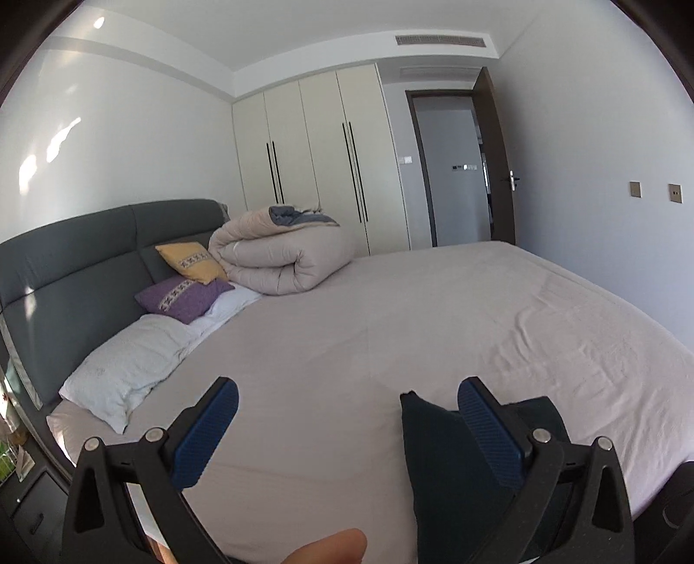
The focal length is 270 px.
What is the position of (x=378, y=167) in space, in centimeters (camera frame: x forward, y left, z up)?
(223.6, -27.9, 124.2)

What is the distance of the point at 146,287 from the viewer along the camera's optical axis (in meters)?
1.05

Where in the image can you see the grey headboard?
[65,286]

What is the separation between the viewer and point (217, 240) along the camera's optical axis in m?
1.33

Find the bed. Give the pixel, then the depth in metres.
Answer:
[391,313], 0.817 metres

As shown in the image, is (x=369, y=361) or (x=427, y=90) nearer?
(x=369, y=361)

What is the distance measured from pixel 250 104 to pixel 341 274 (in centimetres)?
222.5

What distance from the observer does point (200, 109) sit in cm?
163.5

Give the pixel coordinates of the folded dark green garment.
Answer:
[438, 451]

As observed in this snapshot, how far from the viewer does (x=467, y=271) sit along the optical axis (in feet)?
3.35

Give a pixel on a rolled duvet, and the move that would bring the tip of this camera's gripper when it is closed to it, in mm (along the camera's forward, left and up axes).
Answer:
[282,260], offset (1089, 305, 227)

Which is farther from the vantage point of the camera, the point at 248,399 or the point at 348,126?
the point at 348,126

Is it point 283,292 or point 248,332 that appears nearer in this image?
point 248,332

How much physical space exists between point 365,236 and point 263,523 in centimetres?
243.1

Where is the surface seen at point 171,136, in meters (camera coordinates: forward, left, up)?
(1.373, 1.310, 1.228)

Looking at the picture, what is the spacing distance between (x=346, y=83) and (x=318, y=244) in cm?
193.9

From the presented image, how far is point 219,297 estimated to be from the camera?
3.759 feet

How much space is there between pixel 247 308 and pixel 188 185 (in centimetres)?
127.6

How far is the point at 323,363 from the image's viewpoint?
60.9cm

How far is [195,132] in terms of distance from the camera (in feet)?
5.36

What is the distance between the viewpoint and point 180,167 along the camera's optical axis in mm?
1522
